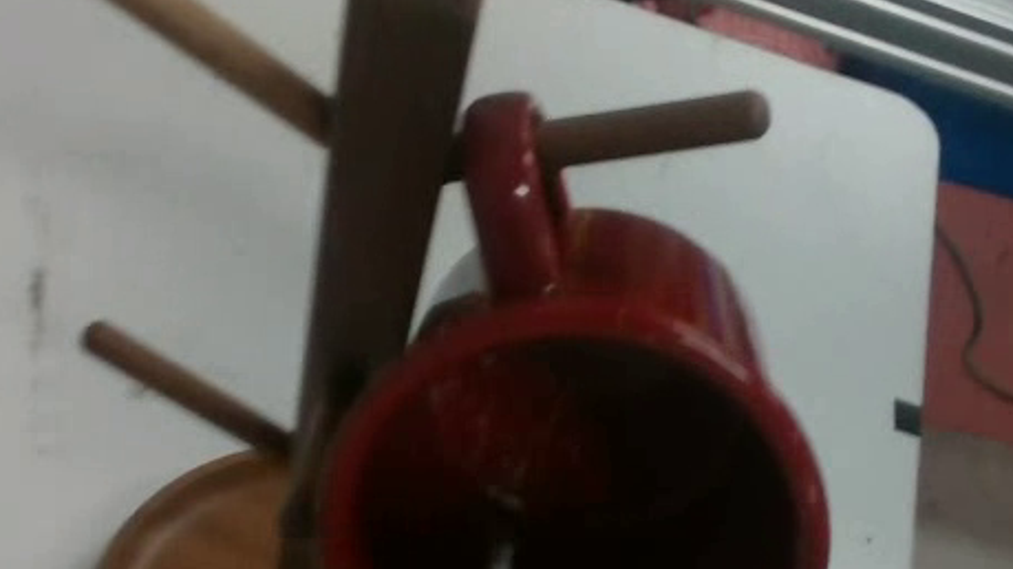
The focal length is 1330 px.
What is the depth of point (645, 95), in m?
0.678
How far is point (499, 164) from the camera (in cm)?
25.3
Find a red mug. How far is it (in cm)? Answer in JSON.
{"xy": [579, 464], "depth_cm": 34.1}
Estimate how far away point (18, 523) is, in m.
0.482
